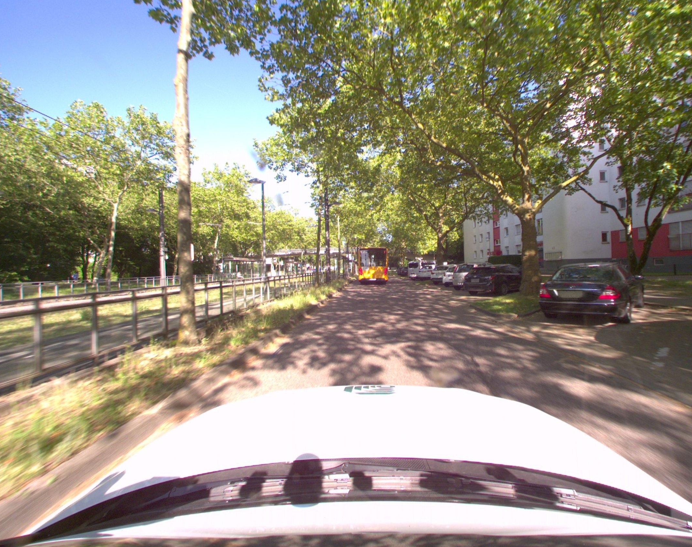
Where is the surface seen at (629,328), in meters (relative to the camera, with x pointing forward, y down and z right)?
(6.32, 1.15, 6.04)

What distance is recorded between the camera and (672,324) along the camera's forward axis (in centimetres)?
640

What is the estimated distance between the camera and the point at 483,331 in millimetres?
6951

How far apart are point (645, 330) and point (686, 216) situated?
23.8 metres

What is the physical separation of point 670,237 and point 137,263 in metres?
66.1

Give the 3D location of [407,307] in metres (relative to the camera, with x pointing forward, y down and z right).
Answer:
(11.35, 1.22, 2.27)

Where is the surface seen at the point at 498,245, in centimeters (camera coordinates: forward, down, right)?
(4689, -423, 2374)

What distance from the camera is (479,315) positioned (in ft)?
30.2

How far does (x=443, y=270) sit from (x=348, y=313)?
15.2 meters

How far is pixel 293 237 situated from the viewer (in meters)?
65.7

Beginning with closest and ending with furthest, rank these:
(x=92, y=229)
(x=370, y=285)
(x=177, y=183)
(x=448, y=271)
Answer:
1. (x=177, y=183)
2. (x=448, y=271)
3. (x=370, y=285)
4. (x=92, y=229)

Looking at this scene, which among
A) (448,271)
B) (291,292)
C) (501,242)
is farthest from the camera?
(501,242)

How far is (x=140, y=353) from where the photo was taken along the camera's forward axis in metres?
5.01

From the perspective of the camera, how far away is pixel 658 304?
8651 mm

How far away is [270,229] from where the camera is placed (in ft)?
151

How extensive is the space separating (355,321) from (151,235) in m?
47.6

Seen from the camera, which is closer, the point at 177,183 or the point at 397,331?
the point at 177,183

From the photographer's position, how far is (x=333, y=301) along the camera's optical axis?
45.0ft

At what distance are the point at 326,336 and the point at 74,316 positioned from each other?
393 inches

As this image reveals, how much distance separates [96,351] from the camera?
4.50 m

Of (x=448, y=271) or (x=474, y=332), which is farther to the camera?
(x=448, y=271)

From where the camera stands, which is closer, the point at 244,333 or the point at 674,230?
the point at 244,333

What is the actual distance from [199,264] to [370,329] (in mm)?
80503
